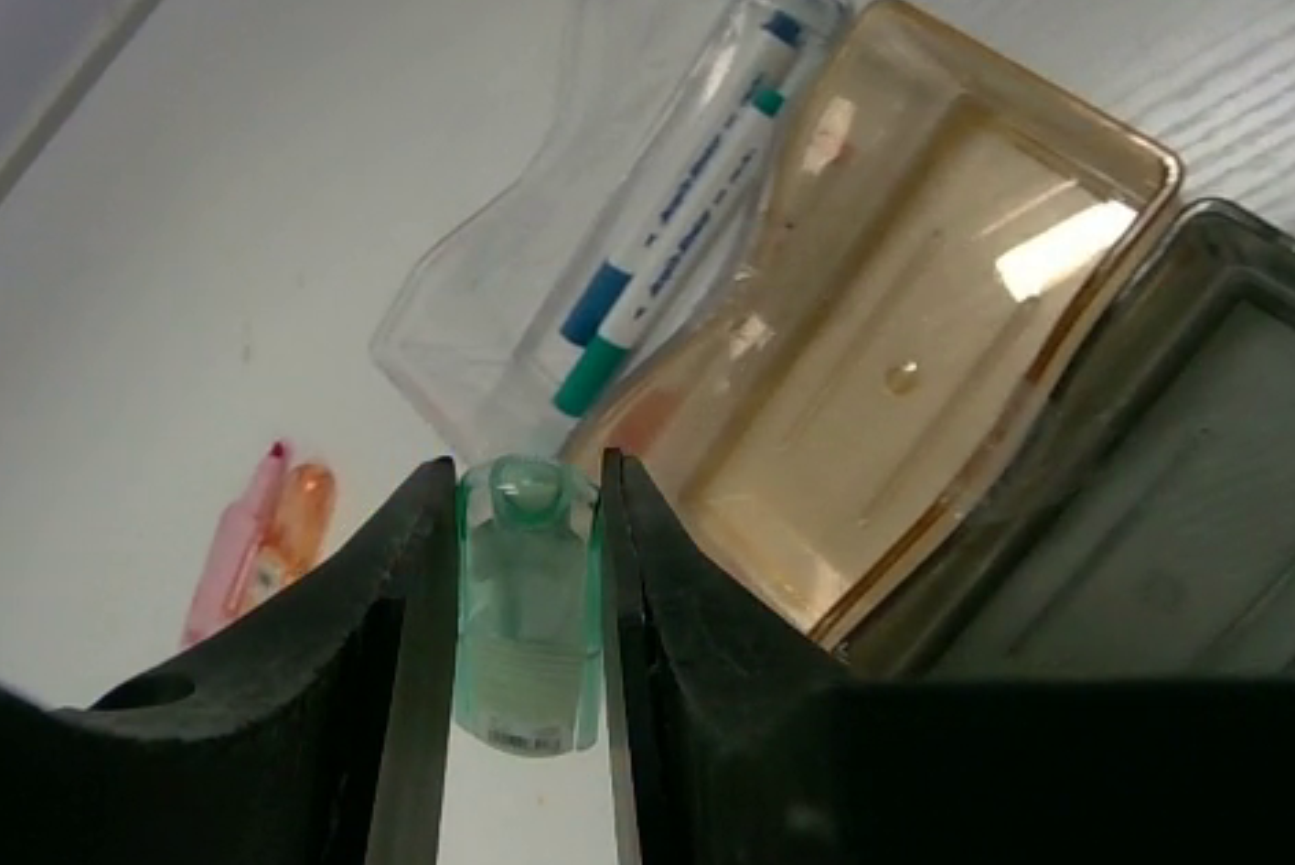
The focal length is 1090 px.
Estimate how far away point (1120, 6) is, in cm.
27.4
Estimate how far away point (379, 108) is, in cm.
43.3
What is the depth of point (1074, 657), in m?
0.265
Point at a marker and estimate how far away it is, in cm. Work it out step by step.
Location: (764, 59)
Edge pixels: (573, 345), (792, 16)
Apparent span = sqrt((792 - 573)^2 + (345 - 16)^2) = 395 px
Actual span: about 12.0 cm
Depth = focal length * actual span / apparent span = 1090 * 12.0 / 395 = 33.1 cm
